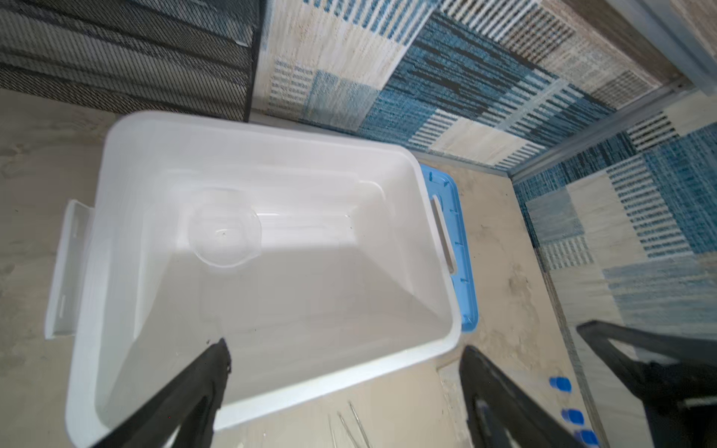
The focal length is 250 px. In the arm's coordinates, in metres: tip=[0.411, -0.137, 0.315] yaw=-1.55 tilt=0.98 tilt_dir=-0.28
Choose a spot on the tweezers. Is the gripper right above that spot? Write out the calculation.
Tweezers: at (361, 428)
Going straight down, the gripper lands at: (252, 351)
Gap right in the picture ≈ 0.166 m
Gap up in the picture ≈ -0.096 m
Picture right, in the arm's axes = (cos(yaw), sin(yaw)) = (cos(-1.55), sin(-1.55)) = (0.021, -1.000)
Picture up, in the arm's axes = (-sin(yaw), cos(yaw)) = (1.000, 0.021)
Move = gap right × picture right + gap up × picture up = 0.166 × (0.021, -1.000) + (-0.096) × (1.000, 0.021) = (-0.093, -0.168) m
Goal = tip + move = (0.411, -0.137) + (-0.093, -0.168) = (0.318, -0.305) m
Length of the move = √((-0.093)² + (-0.168)²) = 0.192 m
Lined up (within 0.02 m)? 0.192 ≥ 0.02, so no
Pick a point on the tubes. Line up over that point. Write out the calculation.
Tubes: at (560, 383)
Going straight down, the gripper lands at: (252, 351)
Gap right in the picture ≈ 0.387 m
Gap up in the picture ≈ -0.043 m
Picture right, in the arm's axes = (cos(yaw), sin(yaw)) = (cos(-1.55), sin(-1.55)) = (0.021, -1.000)
Picture up, in the arm's axes = (-sin(yaw), cos(yaw)) = (1.000, 0.021)
Move = gap right × picture right + gap up × picture up = 0.387 × (0.021, -1.000) + (-0.043) × (1.000, 0.021) = (-0.035, -0.388) m
Goal = tip + move = (0.411, -0.137) + (-0.035, -0.388) = (0.376, -0.525) m
Length of the move = √((-0.035)² + (-0.388)²) = 0.390 m
Lined up before the move (within 0.02 m)? 0.390 ≥ 0.02, so no
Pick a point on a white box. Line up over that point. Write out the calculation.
White box: at (272, 131)
Going straight down, the gripper lands at: (252, 351)
Gap right in the picture ≈ -0.026 m (measured in the arm's xy plane; from this camera angle, the point appears right of the landing spot)
Gap up in the picture ≈ 0.200 m
Picture right, in the arm's axes = (cos(yaw), sin(yaw)) = (cos(-1.55), sin(-1.55)) = (0.021, -1.000)
Picture up, in the arm's axes = (-sin(yaw), cos(yaw)) = (1.000, 0.021)
Move = gap right × picture right + gap up × picture up = -0.026 × (0.021, -1.000) + 0.200 × (1.000, 0.021) = (0.199, 0.030) m
Goal = tip + move = (0.411, -0.137) + (0.199, 0.030) = (0.610, -0.107) m
Length of the move = √(0.199² + 0.030²) = 0.201 m
Lined up before the move (within 0.02 m)? 0.201 ≥ 0.02, so no
